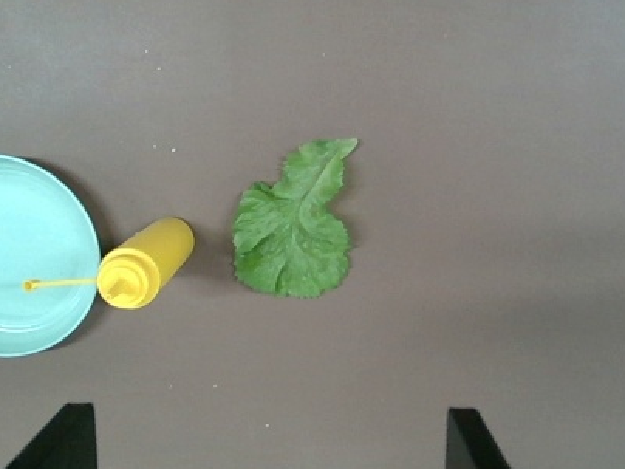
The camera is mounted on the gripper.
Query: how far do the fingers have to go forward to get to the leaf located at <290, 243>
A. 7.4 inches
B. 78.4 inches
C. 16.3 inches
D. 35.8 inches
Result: C. 16.3 inches
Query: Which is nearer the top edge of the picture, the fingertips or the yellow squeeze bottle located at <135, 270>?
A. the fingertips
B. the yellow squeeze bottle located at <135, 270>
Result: B. the yellow squeeze bottle located at <135, 270>
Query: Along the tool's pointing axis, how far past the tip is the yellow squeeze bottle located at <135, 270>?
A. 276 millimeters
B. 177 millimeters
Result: A. 276 millimeters
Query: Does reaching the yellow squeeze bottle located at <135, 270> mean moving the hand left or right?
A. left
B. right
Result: A. left
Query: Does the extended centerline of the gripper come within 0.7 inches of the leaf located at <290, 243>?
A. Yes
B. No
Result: B. No
